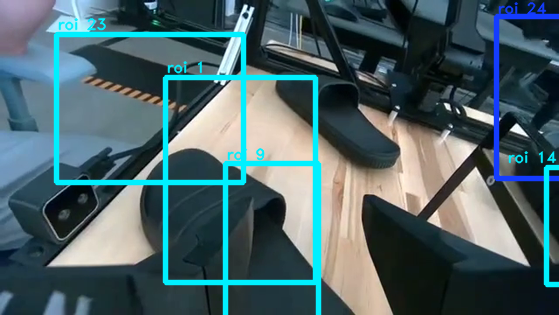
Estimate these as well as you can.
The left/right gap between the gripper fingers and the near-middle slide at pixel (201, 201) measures 0.08 m to the left.
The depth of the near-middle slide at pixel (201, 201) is 0.23 m.
